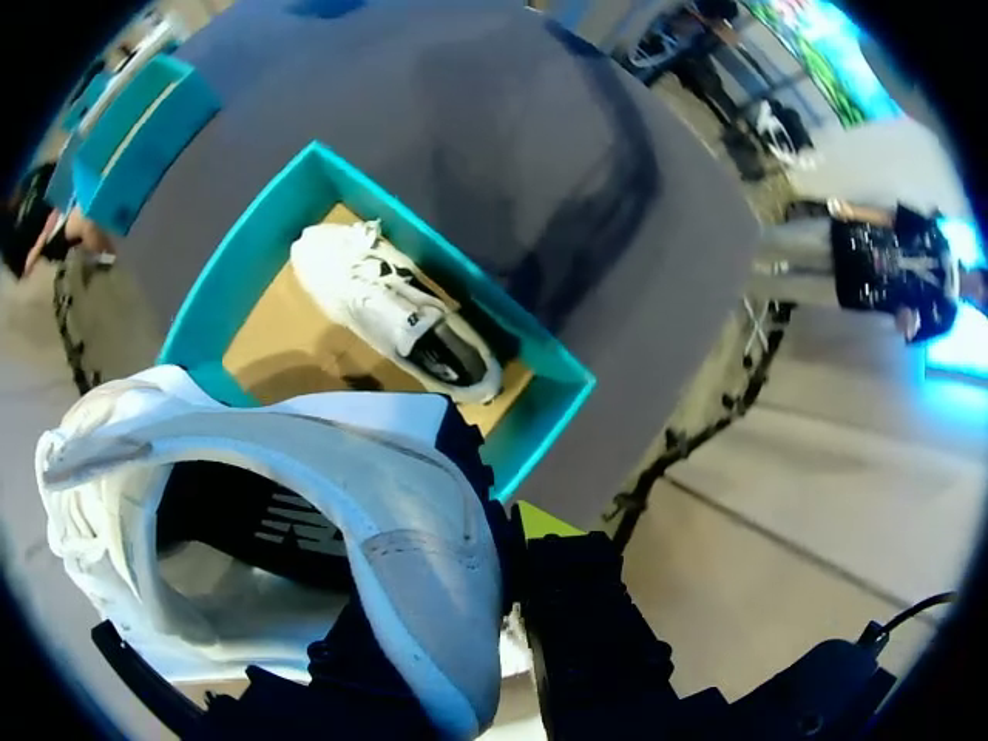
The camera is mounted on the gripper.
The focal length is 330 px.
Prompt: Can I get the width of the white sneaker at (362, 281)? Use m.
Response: 0.076 m

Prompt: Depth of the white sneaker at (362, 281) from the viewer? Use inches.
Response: 11.6 in

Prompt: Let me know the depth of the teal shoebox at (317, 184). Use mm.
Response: 282 mm

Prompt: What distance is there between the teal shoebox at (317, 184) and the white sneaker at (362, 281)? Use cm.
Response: 14.1 cm

